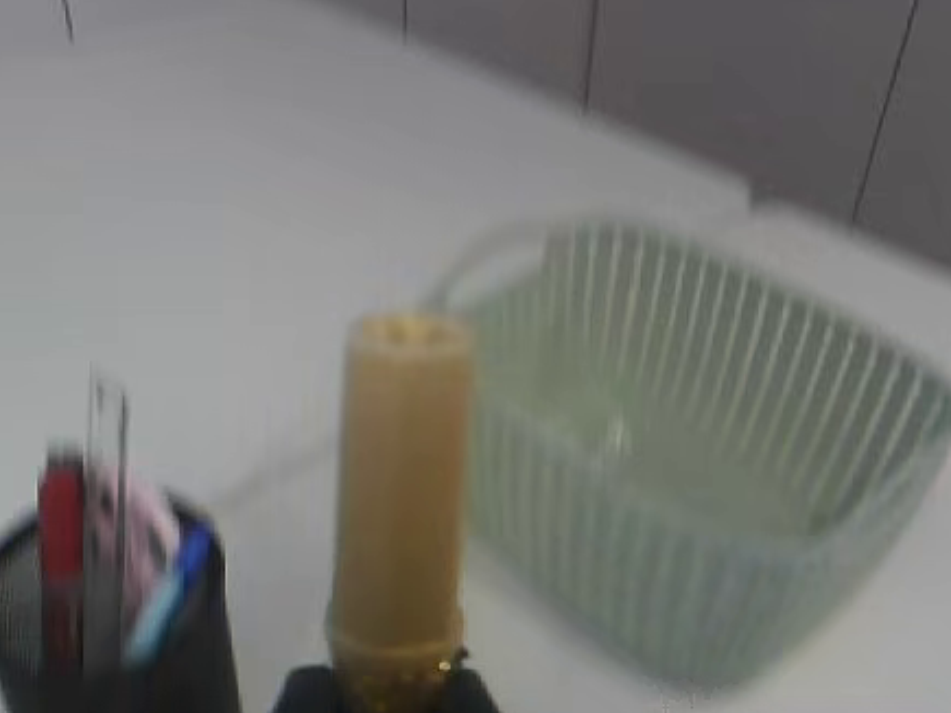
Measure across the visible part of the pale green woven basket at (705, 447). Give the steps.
Actual size ~ 15.8 cm
Edges: (555, 595), (756, 269)
Size in the image = sqrt((756 - 555)**2 + (595 - 269)**2) = 383 px
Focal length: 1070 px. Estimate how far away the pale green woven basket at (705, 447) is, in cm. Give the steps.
Depth = focal length * actual size / size in the image = 1070 * 15.8 / 383 = 44.1 cm
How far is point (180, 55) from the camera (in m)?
0.787
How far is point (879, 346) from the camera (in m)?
0.409
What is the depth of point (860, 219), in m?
1.210
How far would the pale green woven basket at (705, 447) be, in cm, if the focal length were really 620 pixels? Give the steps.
Depth = focal length * actual size / size in the image = 620 * 15.8 / 383 = 25.6 cm
